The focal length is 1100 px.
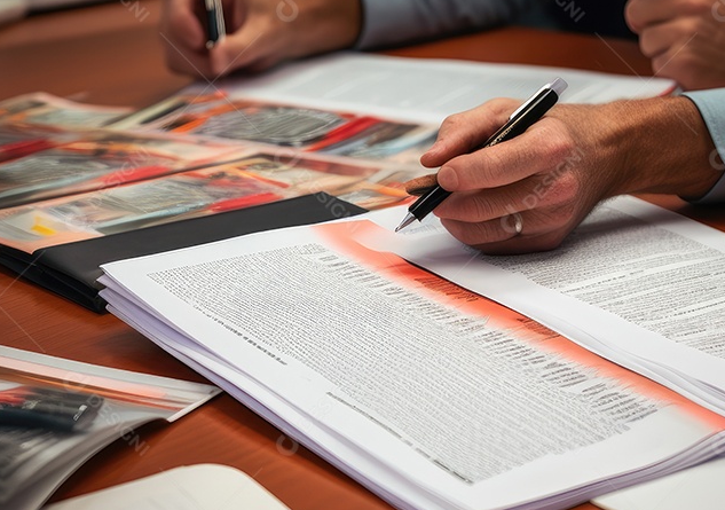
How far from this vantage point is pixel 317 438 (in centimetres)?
58

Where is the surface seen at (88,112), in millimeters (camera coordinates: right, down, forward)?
(-292, -151, 1205)

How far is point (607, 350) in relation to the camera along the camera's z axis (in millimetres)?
654

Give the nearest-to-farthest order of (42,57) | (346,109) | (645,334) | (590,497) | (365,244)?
1. (590,497)
2. (645,334)
3. (365,244)
4. (346,109)
5. (42,57)

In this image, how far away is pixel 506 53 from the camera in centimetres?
145

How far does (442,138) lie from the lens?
804 mm

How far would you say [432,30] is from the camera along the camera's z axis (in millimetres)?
1514

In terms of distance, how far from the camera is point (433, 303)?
720mm

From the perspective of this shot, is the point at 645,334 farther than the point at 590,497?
Yes

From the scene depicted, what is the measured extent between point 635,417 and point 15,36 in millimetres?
1202

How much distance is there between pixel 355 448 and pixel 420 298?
177mm

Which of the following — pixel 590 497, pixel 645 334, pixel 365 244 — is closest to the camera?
pixel 590 497

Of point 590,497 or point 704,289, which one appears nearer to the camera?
point 590,497

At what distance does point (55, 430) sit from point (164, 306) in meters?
0.14

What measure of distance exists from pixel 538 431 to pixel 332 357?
13 cm

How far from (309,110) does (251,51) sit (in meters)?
0.16

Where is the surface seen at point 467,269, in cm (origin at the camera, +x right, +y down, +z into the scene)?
(7, 1, 78)

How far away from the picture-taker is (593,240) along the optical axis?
837mm

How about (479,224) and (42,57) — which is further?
(42,57)

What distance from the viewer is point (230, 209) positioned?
894 millimetres

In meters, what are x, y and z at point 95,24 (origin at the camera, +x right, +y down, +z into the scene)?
(-0.38, -0.33, 1.61)

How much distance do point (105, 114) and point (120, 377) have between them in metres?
0.60

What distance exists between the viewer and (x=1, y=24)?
5.20ft
